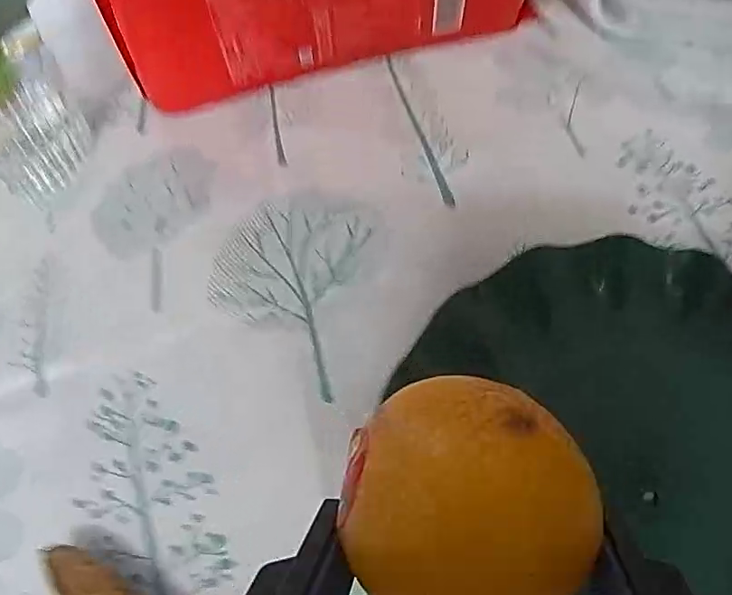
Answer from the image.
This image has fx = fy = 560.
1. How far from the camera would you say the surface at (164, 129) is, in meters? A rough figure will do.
0.37 m
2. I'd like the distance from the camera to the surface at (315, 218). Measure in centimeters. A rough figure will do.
31 cm
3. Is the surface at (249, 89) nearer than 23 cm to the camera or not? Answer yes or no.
no
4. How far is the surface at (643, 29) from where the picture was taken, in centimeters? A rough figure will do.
37 cm
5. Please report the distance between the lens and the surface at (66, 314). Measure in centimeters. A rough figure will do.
30 cm
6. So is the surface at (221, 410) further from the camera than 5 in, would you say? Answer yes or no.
yes
